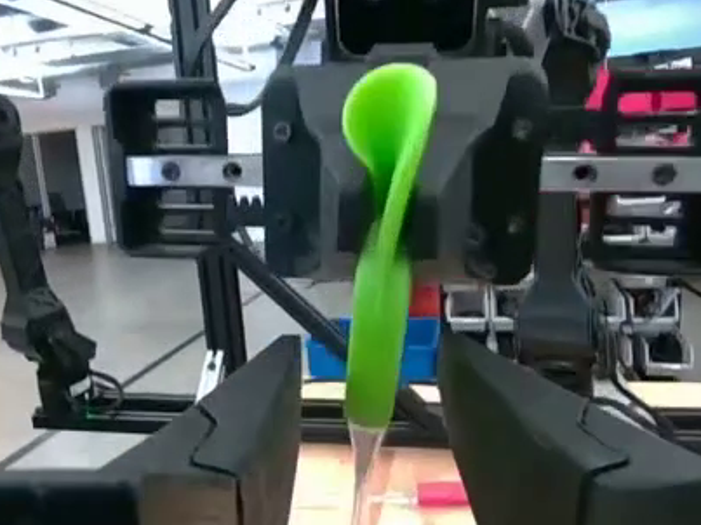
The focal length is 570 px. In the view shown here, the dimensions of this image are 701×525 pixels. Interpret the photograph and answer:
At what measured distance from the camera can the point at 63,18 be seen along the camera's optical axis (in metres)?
4.45

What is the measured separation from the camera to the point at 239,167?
169mm

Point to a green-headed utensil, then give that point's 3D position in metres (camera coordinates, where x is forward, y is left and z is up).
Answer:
[385, 119], at (0.098, -0.006, 0.025)

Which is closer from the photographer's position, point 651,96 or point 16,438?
point 651,96

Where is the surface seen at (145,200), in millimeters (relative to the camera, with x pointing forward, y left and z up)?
(180, 68, 20)

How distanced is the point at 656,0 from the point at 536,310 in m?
4.78

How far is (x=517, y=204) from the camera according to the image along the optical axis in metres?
0.14

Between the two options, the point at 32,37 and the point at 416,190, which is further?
the point at 32,37

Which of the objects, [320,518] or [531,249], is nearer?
[531,249]

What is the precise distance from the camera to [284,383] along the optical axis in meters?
0.08

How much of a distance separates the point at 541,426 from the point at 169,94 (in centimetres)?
15.2

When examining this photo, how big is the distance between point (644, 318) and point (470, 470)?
220.9 cm

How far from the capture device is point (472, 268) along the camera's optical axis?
0.14 m

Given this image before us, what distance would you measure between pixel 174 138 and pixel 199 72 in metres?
0.43

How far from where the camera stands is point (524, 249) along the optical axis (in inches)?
5.83

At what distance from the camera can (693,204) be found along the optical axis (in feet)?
0.54

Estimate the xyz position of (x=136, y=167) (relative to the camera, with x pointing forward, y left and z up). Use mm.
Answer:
(173, 68, 30)

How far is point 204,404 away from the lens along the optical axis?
73mm
